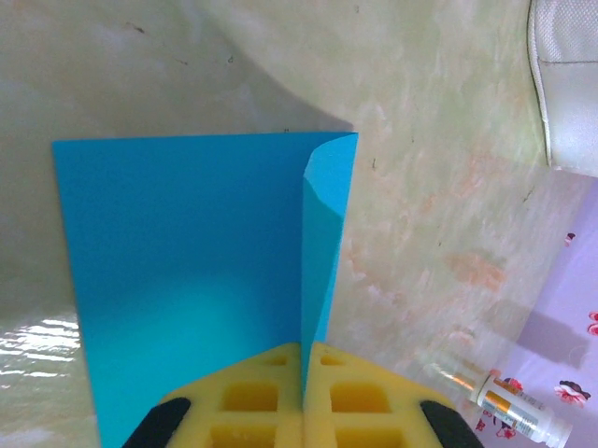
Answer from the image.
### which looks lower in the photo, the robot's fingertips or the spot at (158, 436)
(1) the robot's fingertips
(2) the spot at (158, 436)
(2)

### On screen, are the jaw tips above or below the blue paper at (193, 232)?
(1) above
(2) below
(2)

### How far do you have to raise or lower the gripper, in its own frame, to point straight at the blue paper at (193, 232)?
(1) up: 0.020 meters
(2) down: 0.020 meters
(1)

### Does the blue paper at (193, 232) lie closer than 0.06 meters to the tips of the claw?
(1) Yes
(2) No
(1)

